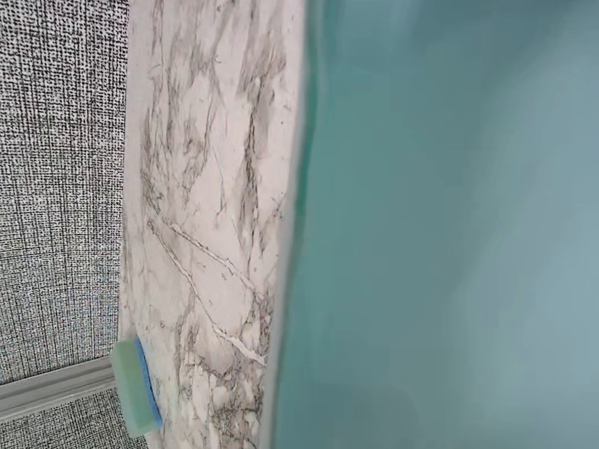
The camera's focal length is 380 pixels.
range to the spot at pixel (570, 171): 11.2 cm
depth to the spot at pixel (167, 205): 33.7 cm
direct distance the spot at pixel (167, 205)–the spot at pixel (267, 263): 15.5 cm
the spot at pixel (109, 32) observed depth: 39.2 cm
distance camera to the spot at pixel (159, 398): 42.7 cm
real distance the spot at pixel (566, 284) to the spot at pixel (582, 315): 0.9 cm
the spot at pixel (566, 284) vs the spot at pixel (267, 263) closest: the spot at pixel (566, 284)
